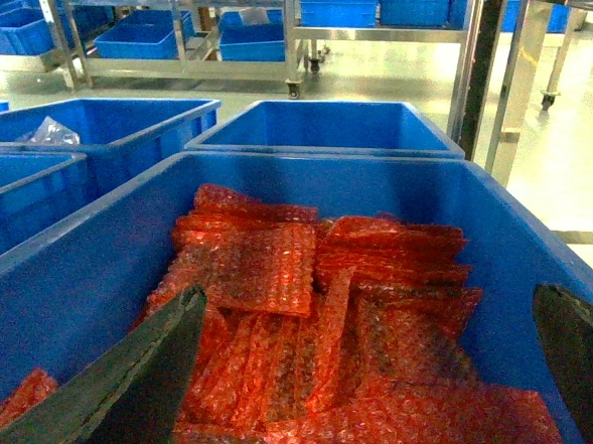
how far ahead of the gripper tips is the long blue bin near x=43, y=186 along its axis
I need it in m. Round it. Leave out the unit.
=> 0.28
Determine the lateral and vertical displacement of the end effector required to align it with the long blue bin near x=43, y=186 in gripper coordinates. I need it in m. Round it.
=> left 0.30, then down 0.11
